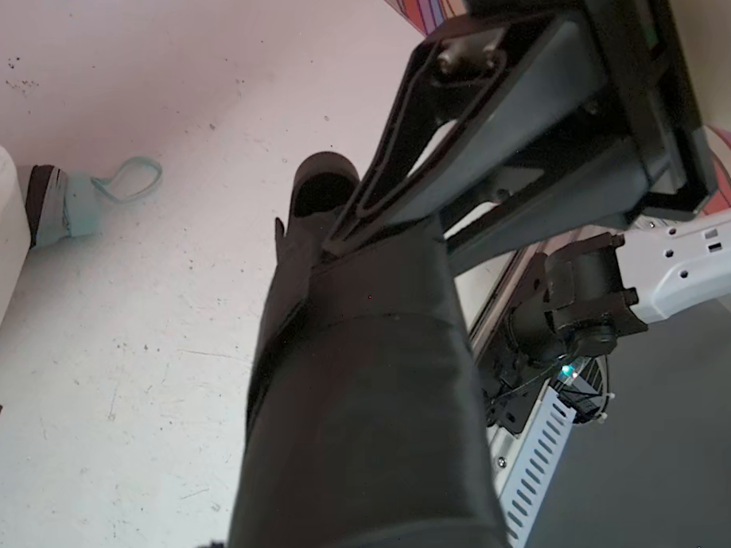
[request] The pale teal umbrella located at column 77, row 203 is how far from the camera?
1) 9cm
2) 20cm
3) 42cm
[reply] 3) 42cm
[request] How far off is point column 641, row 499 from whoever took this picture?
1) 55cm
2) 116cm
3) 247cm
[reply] 1) 55cm
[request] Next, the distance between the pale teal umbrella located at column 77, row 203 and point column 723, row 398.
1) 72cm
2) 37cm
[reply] 1) 72cm
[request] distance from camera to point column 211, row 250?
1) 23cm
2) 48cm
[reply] 2) 48cm
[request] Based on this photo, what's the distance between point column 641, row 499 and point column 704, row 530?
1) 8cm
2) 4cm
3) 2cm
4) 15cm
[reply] 1) 8cm
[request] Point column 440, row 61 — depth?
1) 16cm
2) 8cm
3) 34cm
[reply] 1) 16cm
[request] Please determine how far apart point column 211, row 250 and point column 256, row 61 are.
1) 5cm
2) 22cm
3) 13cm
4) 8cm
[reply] 2) 22cm
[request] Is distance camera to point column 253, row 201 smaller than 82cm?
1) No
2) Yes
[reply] 2) Yes
